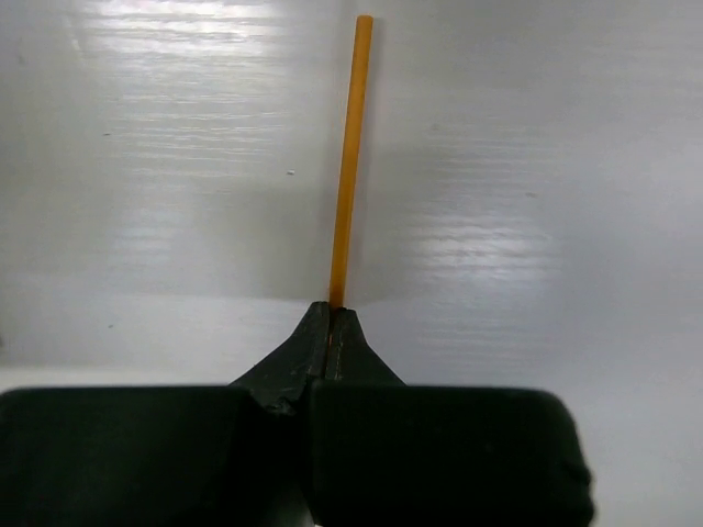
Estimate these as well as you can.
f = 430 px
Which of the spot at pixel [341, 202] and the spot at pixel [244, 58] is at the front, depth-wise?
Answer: The spot at pixel [244, 58]
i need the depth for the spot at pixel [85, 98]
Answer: 122 mm
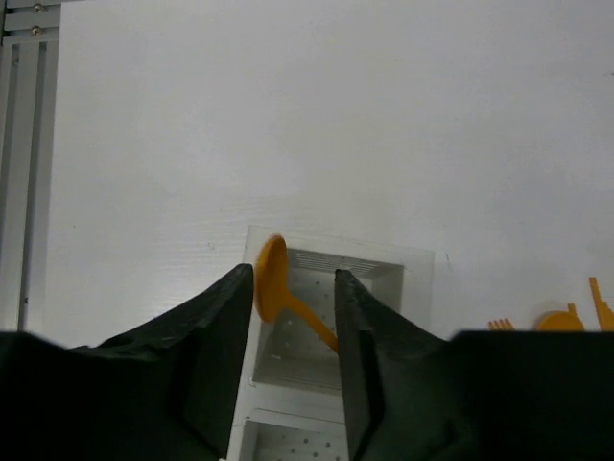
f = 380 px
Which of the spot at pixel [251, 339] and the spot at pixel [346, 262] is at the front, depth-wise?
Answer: The spot at pixel [251, 339]
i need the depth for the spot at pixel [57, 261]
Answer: 345 mm
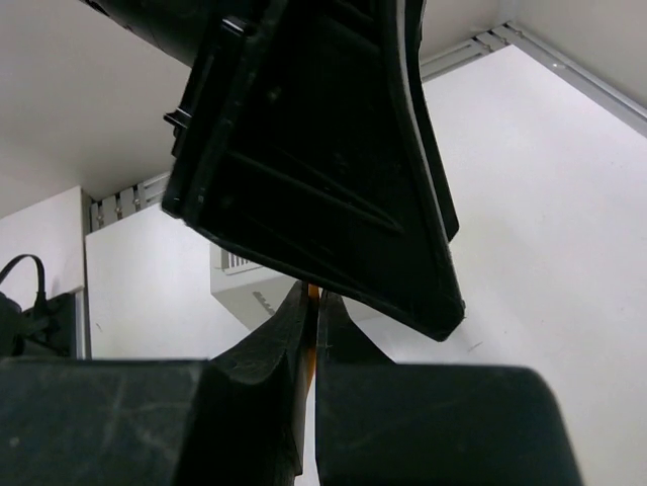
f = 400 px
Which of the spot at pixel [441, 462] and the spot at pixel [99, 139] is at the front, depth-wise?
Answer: The spot at pixel [441, 462]
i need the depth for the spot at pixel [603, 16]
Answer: 513 mm
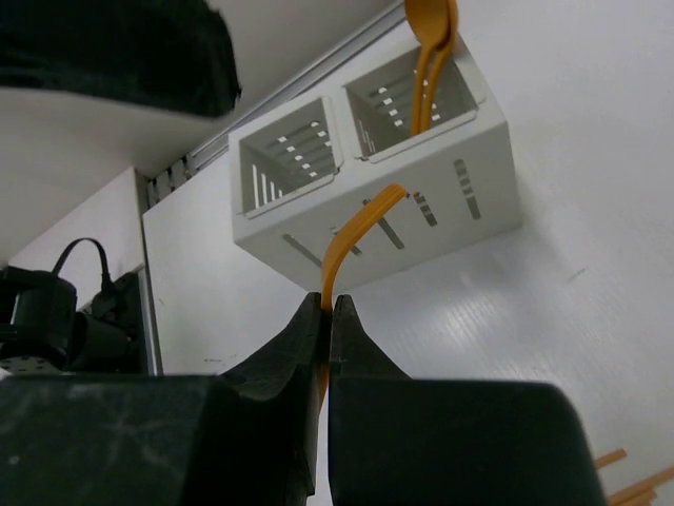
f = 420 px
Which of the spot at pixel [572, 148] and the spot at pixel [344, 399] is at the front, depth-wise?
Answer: The spot at pixel [344, 399]
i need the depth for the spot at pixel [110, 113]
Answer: 550 mm
